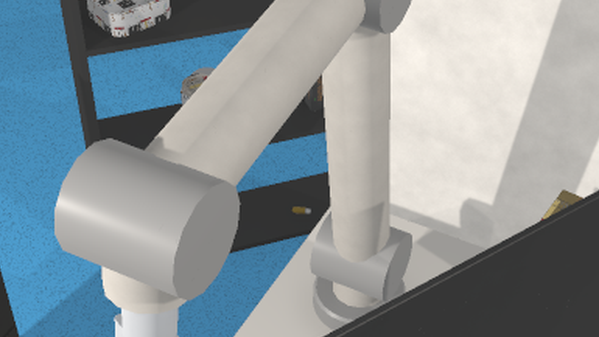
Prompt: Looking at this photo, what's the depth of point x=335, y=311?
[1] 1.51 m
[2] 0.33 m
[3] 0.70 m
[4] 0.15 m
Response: 1

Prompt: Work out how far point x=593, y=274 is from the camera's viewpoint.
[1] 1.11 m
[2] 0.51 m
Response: 1

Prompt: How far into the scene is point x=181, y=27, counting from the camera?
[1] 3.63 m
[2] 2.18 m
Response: 2

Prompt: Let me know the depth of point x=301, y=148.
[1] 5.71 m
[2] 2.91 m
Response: 2

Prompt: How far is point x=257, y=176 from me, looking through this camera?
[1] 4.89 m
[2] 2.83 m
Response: 2

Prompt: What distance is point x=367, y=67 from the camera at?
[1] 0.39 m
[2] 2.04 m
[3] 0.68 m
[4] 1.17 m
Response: 4

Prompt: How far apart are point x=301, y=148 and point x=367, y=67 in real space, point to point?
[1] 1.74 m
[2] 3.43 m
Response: 1

